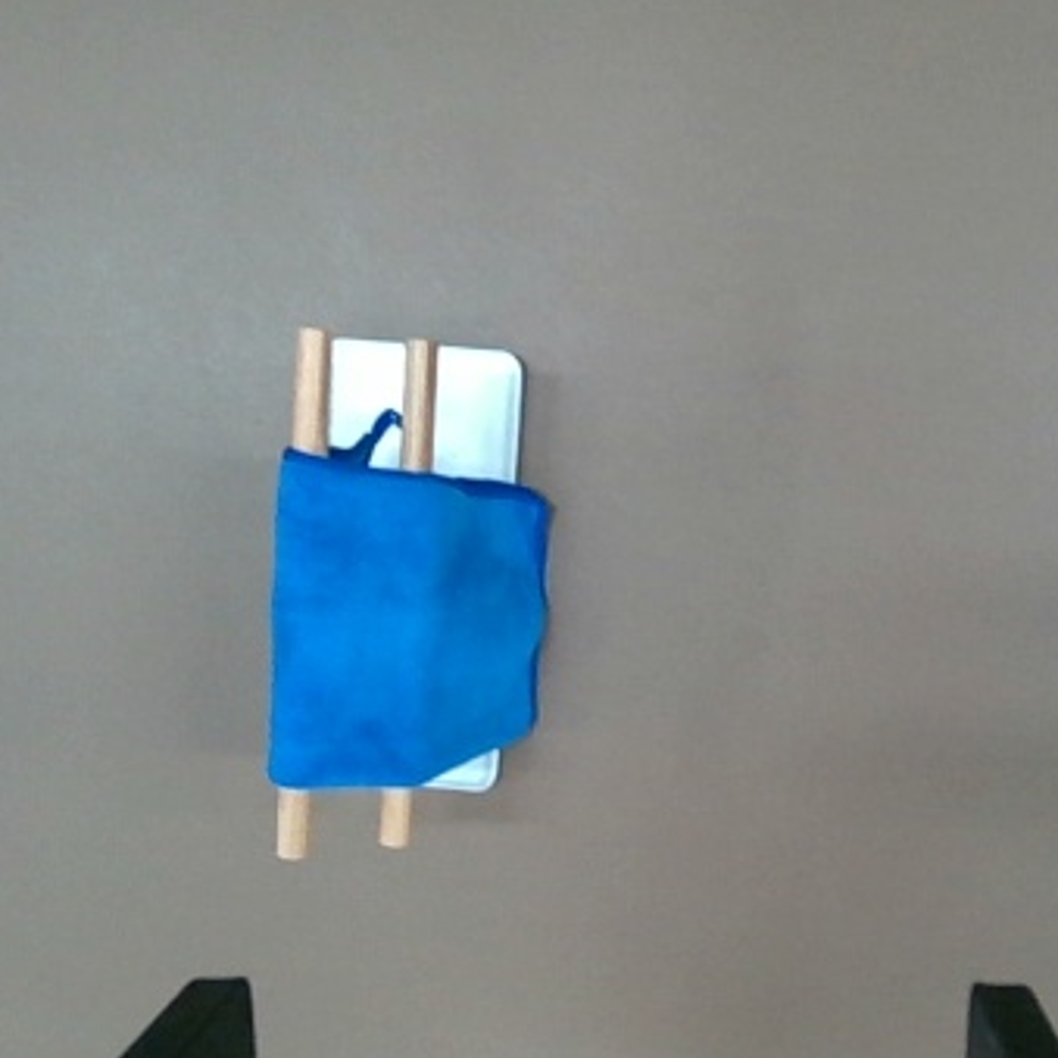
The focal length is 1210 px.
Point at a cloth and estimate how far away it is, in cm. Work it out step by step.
Pixel: (410, 572)
Endpoints: (400, 784), (416, 475)
Apparent span = sqrt((416 - 400)^2 + (784 - 475)^2) = 309 px
Physical span ≈ 14.5 cm
Distance from the camera = focal length * physical span / apparent span = 1210 * 14.5 / 309 = 56.8 cm
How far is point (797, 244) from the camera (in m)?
0.643
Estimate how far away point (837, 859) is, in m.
0.680
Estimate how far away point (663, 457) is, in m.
0.657
